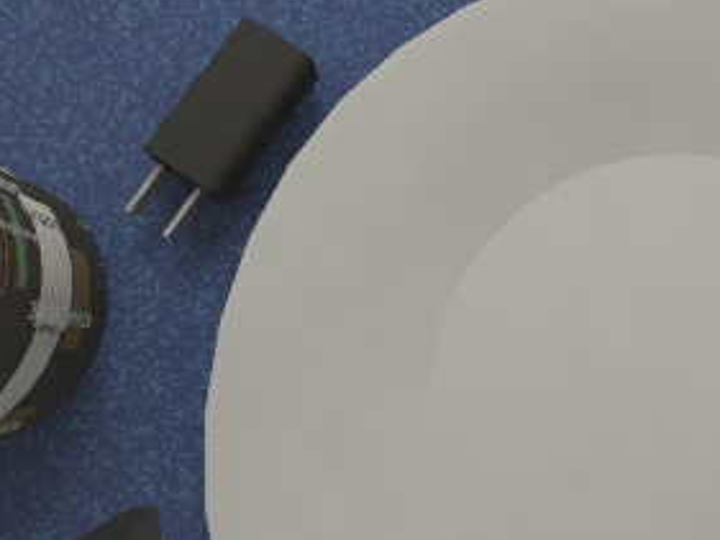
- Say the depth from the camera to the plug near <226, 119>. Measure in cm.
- That's 21.6 cm.
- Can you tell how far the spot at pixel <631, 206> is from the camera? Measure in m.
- Depth: 0.217 m.
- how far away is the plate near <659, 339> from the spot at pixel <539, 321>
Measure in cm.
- About 3.3 cm apart.
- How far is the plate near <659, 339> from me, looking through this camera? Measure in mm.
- Its depth is about 211 mm.
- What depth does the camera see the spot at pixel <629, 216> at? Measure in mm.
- Approximately 217 mm.
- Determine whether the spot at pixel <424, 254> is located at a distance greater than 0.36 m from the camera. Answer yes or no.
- No.
